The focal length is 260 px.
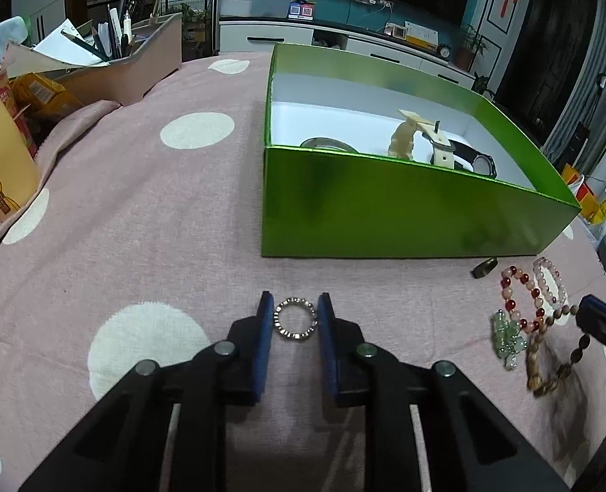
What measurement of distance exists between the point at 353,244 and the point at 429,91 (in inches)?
9.66

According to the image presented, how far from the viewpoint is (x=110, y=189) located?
15.6cm

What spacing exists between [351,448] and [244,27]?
1819 mm

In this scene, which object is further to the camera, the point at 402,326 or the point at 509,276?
the point at 509,276

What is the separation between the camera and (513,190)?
10.8 centimetres

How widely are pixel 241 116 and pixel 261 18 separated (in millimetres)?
1564

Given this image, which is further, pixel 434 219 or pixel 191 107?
pixel 191 107

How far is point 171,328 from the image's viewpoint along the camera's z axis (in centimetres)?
11.3

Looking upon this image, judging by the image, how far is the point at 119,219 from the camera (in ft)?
0.47

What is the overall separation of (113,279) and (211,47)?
1822 mm

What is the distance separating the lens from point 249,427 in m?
0.09

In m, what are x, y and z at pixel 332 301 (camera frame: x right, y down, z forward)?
(0.016, 0.030, 0.137)

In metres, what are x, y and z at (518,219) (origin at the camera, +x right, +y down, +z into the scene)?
(0.148, -0.016, 0.132)

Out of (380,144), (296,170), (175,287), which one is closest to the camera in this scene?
(296,170)

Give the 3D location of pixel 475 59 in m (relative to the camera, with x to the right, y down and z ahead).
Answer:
(1.616, -1.686, 1.527)

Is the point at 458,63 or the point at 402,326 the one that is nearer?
the point at 402,326

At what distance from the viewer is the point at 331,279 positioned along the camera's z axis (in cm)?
14.5

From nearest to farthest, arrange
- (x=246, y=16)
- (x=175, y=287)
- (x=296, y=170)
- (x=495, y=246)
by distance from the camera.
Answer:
(x=296, y=170)
(x=175, y=287)
(x=495, y=246)
(x=246, y=16)

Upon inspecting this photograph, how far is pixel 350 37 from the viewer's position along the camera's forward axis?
1295mm

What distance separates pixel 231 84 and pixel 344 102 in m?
0.15

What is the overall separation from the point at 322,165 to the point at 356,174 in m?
0.01

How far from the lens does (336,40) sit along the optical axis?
1371 millimetres

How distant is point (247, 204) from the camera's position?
0.548ft
